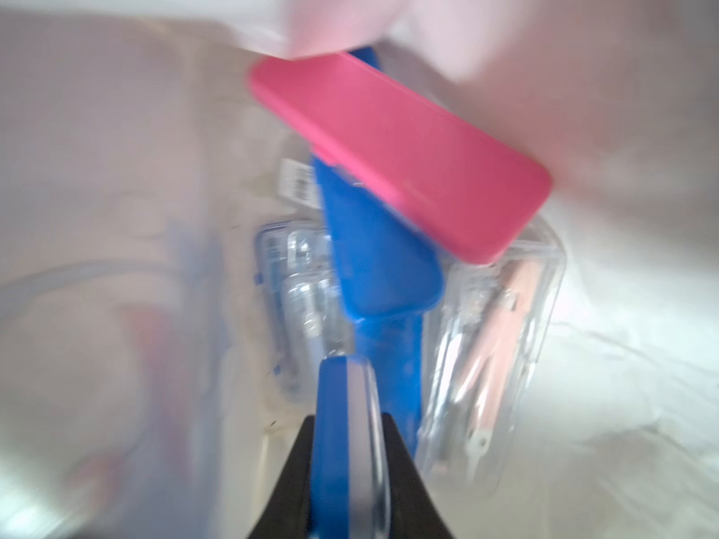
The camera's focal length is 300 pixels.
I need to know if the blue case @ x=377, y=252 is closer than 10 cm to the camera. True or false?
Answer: False
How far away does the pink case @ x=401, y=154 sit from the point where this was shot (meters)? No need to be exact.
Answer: 0.12
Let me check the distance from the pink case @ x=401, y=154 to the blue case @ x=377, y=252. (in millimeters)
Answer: 40
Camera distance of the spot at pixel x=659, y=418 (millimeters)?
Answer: 127
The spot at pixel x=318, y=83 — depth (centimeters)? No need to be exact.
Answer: 13
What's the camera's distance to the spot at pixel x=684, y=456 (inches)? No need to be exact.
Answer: 5
